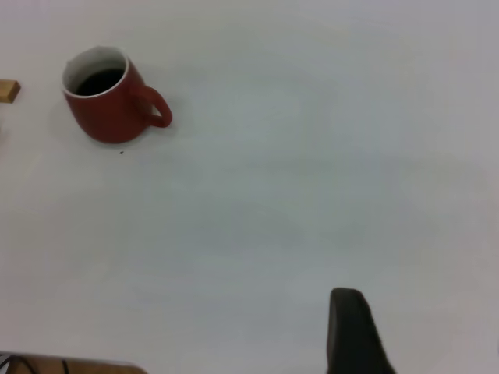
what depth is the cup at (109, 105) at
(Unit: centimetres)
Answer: 53.6 centimetres
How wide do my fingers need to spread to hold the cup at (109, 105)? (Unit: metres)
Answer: 0.090 metres
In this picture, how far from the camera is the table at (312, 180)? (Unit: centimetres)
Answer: 54.7 centimetres
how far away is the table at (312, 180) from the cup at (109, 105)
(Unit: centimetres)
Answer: 24.5 centimetres
